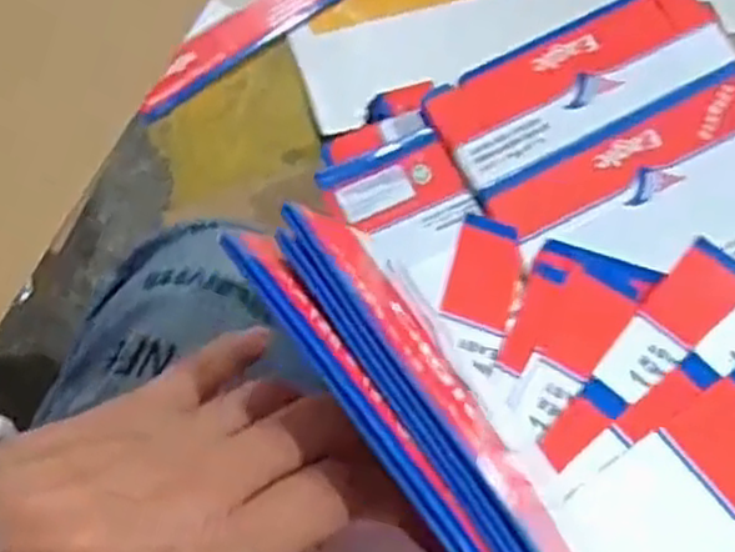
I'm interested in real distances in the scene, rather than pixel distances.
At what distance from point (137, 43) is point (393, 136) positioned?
259 millimetres

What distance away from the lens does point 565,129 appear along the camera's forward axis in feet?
2.348

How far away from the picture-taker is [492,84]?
28.31 inches

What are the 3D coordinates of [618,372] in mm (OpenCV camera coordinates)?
(95, 37, 360)

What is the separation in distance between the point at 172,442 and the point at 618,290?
20.7 centimetres

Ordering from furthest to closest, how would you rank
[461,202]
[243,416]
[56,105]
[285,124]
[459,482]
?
[285,124], [461,202], [56,105], [243,416], [459,482]

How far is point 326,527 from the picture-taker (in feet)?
0.804

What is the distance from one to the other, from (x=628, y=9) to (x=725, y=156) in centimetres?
13.8

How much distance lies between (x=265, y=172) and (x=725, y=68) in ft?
1.350

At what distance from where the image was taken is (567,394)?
353 millimetres

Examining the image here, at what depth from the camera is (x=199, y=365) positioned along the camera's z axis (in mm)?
289

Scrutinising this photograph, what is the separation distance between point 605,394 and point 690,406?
0.032 metres

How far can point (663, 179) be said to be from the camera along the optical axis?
712 millimetres

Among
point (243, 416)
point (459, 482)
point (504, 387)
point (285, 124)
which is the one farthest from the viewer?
point (285, 124)

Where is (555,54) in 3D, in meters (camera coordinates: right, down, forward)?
(0.148, -0.176, 0.728)

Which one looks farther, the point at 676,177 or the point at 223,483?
the point at 676,177

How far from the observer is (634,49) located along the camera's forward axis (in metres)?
0.730

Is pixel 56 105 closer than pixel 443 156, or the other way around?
pixel 56 105

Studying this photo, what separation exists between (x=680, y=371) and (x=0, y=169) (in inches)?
15.84

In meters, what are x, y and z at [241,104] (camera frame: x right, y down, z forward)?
(-0.129, -0.176, 0.901)

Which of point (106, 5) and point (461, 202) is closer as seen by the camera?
point (106, 5)

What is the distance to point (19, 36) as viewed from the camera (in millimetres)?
530

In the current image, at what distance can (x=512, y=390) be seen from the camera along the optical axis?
353mm
